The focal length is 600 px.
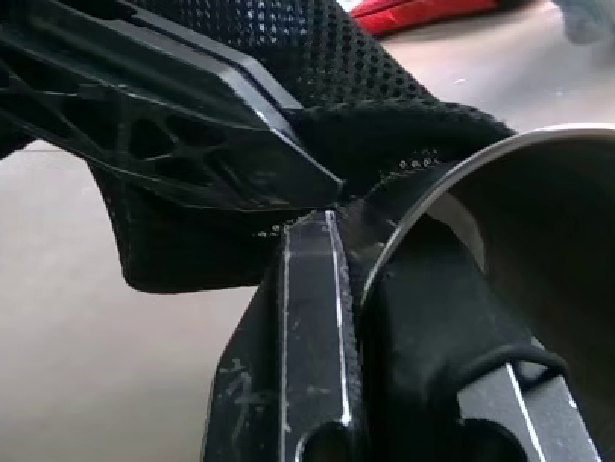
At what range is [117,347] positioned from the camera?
0.219 m

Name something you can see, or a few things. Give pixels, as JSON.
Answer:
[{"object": "shiny bowl", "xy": [603, 316]}]

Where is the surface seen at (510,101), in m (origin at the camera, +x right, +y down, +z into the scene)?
(0.089, -0.057, 0.261)

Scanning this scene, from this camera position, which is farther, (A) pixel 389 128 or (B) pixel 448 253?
(A) pixel 389 128

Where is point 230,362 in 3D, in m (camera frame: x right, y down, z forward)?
(-0.008, 0.014, 0.064)

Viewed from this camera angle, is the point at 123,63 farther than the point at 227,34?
No

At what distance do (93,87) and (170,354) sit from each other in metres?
0.118

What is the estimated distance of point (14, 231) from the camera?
34.6 cm

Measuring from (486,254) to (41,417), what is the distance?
6.12 inches

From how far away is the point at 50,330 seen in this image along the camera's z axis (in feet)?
0.807

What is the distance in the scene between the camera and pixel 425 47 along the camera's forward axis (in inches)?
13.64

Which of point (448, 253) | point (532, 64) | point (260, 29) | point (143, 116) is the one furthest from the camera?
point (532, 64)

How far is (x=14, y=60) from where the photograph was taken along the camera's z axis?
11.0cm

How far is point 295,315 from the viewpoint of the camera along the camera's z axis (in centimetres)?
6.3

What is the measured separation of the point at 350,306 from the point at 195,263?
8.1cm

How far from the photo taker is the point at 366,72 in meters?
0.129

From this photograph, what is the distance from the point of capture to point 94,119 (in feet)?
0.360

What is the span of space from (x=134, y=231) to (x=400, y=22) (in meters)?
0.284
